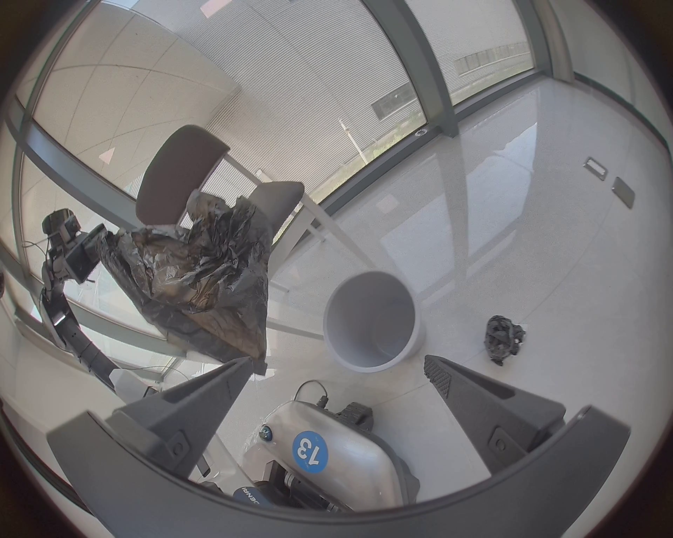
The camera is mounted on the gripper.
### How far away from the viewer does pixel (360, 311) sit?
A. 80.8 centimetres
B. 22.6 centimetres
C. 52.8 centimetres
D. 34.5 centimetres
C

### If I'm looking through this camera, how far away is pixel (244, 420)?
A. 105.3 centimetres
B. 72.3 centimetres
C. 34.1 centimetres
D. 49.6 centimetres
B

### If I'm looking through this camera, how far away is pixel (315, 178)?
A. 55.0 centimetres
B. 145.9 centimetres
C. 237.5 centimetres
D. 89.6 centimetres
D

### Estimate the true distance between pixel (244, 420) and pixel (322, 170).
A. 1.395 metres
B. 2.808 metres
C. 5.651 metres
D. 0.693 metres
A

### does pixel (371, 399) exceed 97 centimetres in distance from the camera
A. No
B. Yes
A

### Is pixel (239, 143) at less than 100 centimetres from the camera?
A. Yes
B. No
A

